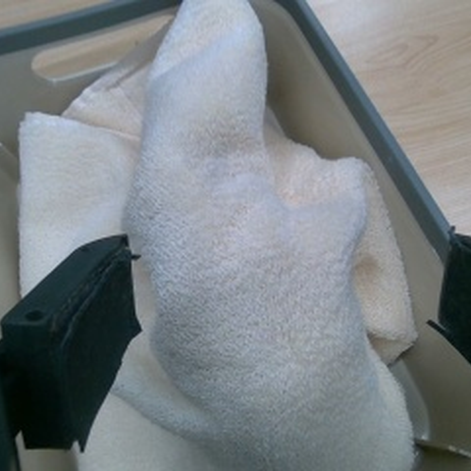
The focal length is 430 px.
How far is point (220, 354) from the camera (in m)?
0.120
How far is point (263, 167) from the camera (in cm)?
17.4
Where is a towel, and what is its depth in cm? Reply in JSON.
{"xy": [256, 387], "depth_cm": 11.9}
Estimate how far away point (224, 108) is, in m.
0.163
